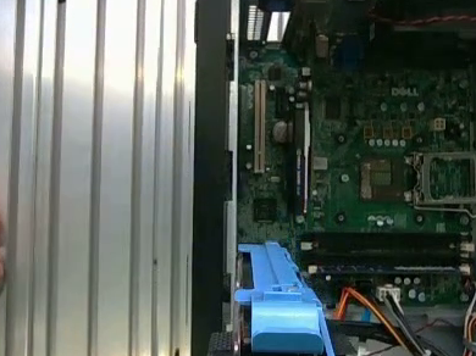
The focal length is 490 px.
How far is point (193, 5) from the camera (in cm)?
48.4
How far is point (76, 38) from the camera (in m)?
0.480
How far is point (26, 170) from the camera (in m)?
0.472
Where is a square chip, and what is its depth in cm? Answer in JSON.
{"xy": [382, 176], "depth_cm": 45.6}
